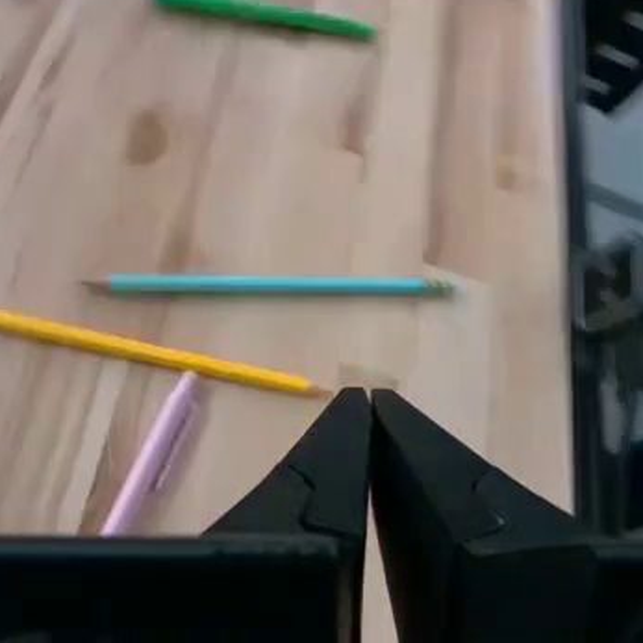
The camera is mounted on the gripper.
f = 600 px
Input: How far must the arm move sideways so the gripper is aligned with the pink pen located at (154, 456) (centimetres)? Answer in a sentence.
Output: The side-to-side move that centers the gripper on the pink pen located at (154, 456) is 8.0 centimeters to the left.
Input: Should the gripper go up or down in the onboard camera view so it's aimed squarely at the pink pen located at (154, 456)? Answer in a sentence.
Output: For the fingers to point right at the pink pen located at (154, 456), the wrist-cam view says move down.
Input: How far ahead, along the approach direction, is the pink pen located at (154, 456) from the gripper fingers (centimetres)? Answer in a sentence.
Output: The forward offset of the pink pen located at (154, 456) from the gripper's fingertips along the tool axis is 11.5 centimeters.
